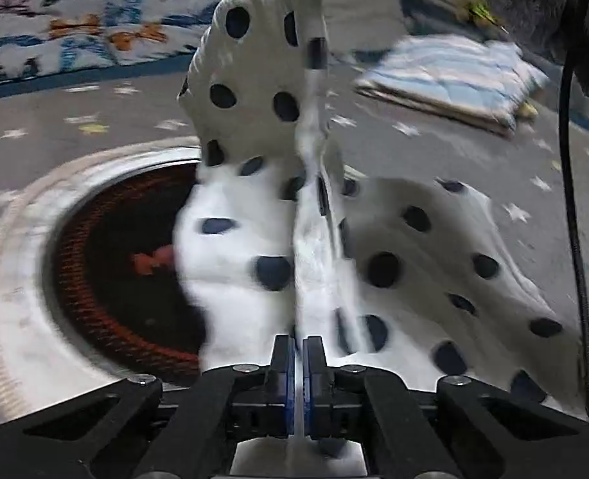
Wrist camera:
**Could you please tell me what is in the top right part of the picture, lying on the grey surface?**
It is a folded piece of striped fabric in blue and white.

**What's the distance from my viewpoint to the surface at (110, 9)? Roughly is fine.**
153 cm.

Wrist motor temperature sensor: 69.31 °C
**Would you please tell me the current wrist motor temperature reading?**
The wrist motor temperature reads 69.31 °C.

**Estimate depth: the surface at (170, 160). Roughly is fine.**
38 cm.

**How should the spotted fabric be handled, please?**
Grip it gently and lift slowly.

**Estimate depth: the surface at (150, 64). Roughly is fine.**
154 cm.

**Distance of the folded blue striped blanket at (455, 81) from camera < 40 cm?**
No.

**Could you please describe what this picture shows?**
A black gripper is in front of a white cloth with dark spots that is partly lifted above a grey surface with a star pattern, with a round dark item and other fabrics nearby.

